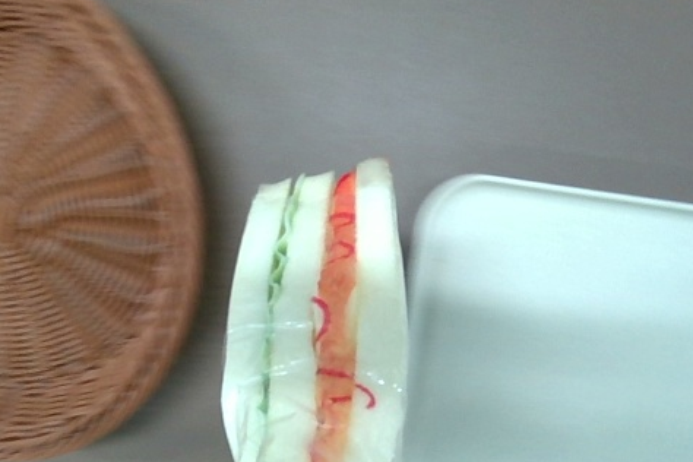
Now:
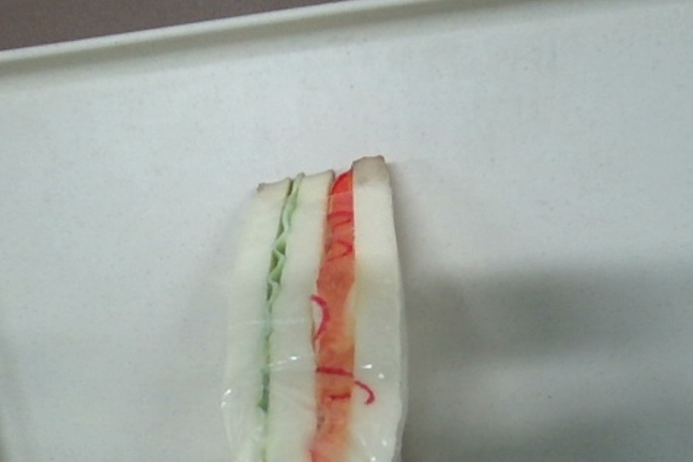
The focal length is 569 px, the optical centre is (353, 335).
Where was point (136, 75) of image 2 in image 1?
[581, 204]
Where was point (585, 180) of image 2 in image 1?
out of view
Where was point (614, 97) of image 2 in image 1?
out of view
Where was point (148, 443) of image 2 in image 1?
[498, 419]
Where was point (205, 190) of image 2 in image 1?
[597, 280]
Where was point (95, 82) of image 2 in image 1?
[554, 201]
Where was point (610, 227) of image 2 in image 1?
out of view
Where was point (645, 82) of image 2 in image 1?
out of view
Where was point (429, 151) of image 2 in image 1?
out of view
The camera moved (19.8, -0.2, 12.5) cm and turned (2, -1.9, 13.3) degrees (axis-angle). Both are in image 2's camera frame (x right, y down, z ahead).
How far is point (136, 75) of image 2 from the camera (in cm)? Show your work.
In image 1: (581, 204)
Lens distortion: small
Corrected for the turn = (581, 204) rotated by (-2, 1.9, -13.3) degrees = (567, 172)
Shift in x = 567 - 136 = 431 px
Pixels from centre = 567 - 353 = 214 px
Depth = (focal length * move right - pixels from centre * move ahead) / shift = (569 * 19.8 - 214 * 12.5) / 431 = (11266.2 - 2675) / 431 = 8591.2 / 431 = 19.9 cm
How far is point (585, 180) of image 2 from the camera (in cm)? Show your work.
In image 1: out of view, so can't triangulate
Depth: about 19.1 cm
